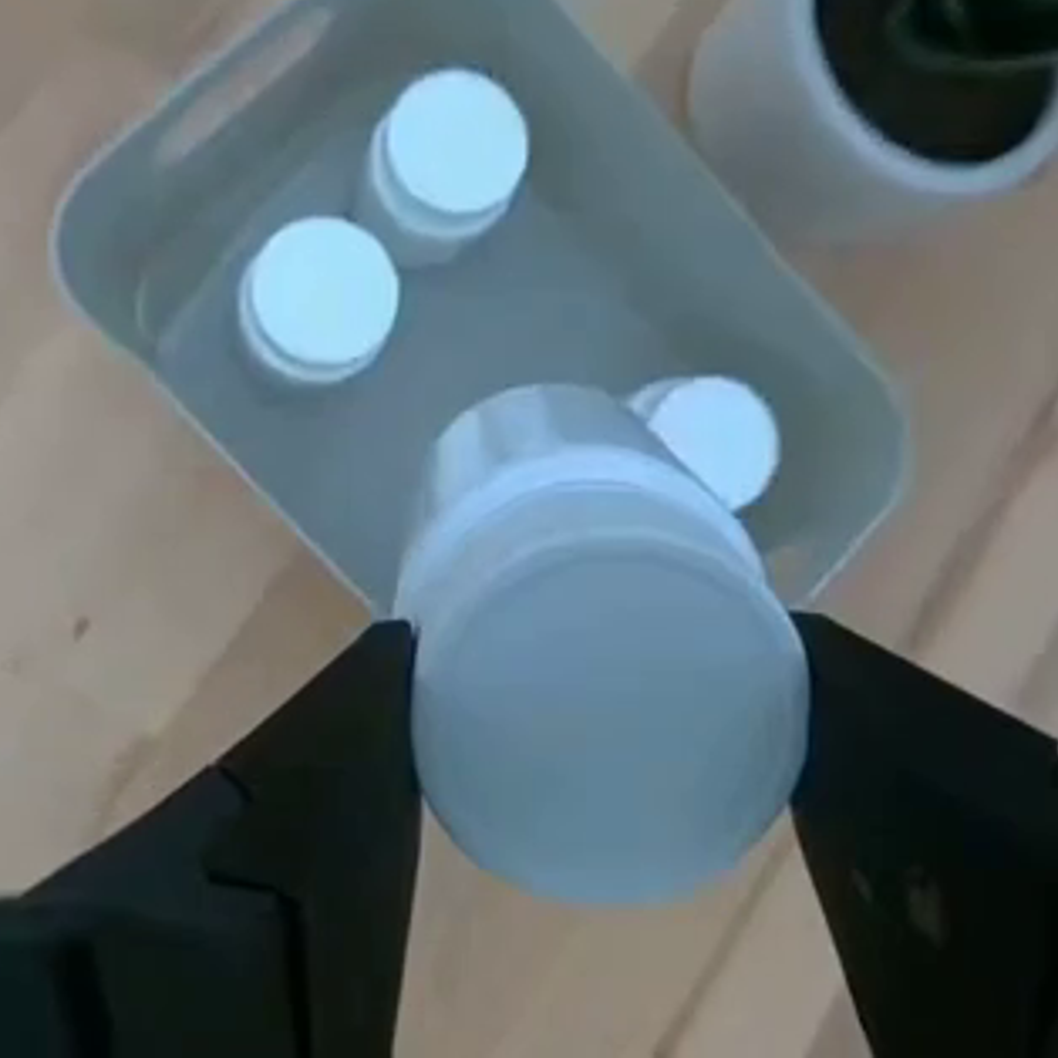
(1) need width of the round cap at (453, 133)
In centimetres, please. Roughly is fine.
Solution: about 4 centimetres
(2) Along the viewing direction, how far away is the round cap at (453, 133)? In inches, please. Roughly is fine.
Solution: about 11 inches
